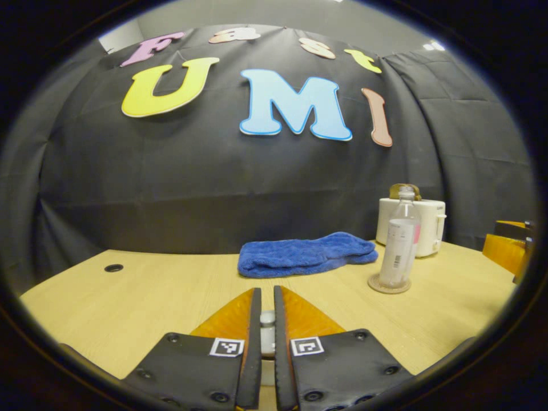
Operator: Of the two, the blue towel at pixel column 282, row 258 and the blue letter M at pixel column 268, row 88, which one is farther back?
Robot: blue letter M
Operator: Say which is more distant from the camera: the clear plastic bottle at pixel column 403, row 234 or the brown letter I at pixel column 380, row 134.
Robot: brown letter I
